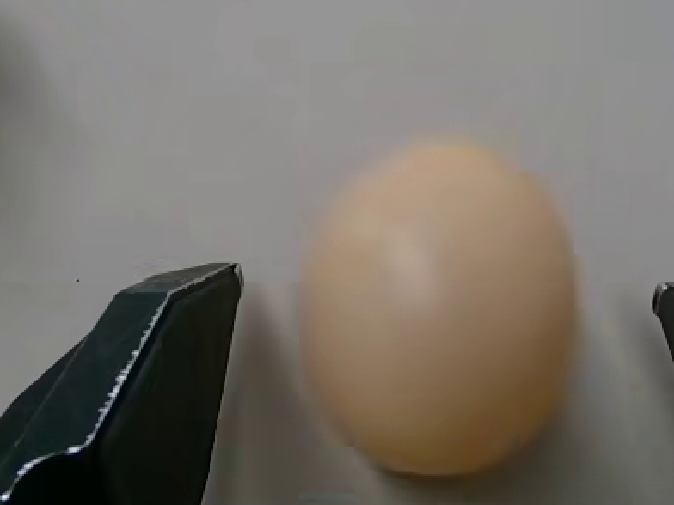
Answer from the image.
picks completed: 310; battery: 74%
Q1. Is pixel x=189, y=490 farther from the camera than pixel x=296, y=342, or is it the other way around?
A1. pixel x=296, y=342

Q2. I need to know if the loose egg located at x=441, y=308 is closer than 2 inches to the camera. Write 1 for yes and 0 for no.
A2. 0

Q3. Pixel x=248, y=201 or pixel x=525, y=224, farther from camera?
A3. pixel x=248, y=201

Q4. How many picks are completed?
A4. 310 picks

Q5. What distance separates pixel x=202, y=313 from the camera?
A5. 3.2 inches

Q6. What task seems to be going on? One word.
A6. Grasping

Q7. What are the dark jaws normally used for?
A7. Gripping and holding objects

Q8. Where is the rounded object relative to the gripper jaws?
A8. The egg is between the two dark gripper jaws.

